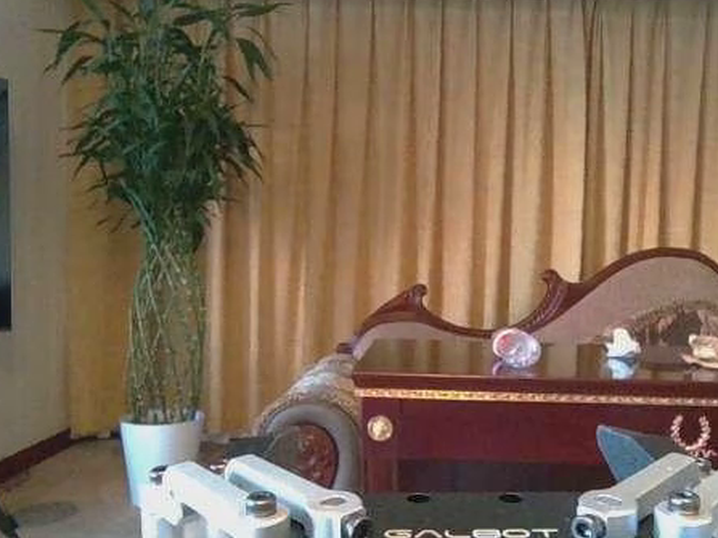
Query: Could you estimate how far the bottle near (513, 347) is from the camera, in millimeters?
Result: The depth is 1160 millimeters.
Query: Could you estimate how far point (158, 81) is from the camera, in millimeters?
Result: The depth is 2539 millimeters.
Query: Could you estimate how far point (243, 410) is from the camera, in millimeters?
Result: The depth is 3290 millimeters.
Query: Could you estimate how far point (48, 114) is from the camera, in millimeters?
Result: The depth is 3195 millimeters.
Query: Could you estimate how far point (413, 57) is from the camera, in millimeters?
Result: The depth is 3211 millimeters.
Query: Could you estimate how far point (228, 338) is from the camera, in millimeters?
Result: The depth is 3307 millimeters.
